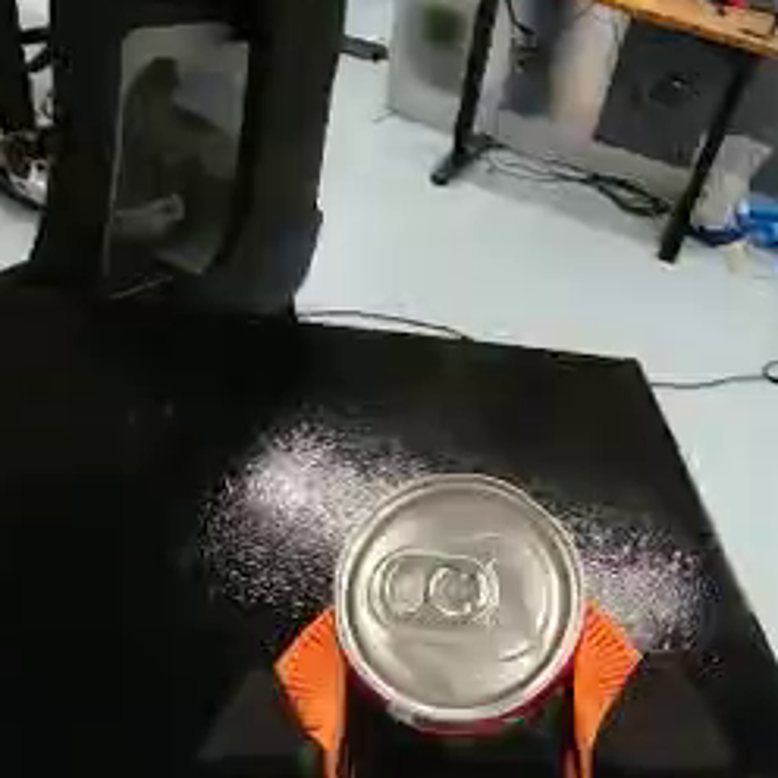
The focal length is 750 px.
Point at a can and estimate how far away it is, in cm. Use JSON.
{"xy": [462, 575], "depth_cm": 17.5}
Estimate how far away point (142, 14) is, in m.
0.53
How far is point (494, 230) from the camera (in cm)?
258.2
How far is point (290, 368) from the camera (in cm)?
47.3
